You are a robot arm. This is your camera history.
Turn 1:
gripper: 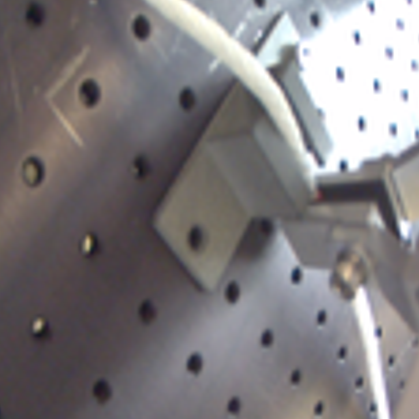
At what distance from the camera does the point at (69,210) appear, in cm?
Around 11.1 cm
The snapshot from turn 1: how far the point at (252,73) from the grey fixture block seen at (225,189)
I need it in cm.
Around 4.2 cm
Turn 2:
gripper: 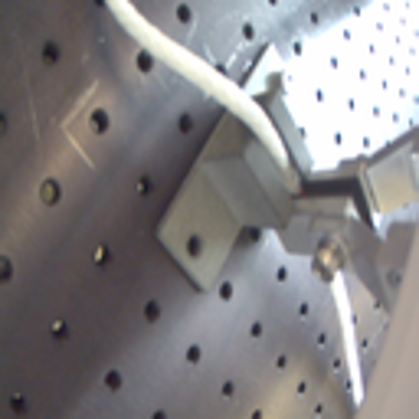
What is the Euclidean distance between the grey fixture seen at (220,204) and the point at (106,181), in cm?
Around 4.7 cm
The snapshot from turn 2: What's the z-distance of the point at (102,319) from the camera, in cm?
Around 11.5 cm
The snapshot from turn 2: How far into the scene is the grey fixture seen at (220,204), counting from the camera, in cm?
Around 14.0 cm
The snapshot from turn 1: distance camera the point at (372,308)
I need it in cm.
Around 20.5 cm
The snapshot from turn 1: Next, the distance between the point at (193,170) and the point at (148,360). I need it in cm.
Around 5.0 cm
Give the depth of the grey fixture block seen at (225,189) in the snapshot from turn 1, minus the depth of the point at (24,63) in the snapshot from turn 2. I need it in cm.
4.3 cm
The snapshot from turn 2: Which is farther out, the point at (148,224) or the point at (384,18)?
The point at (384,18)
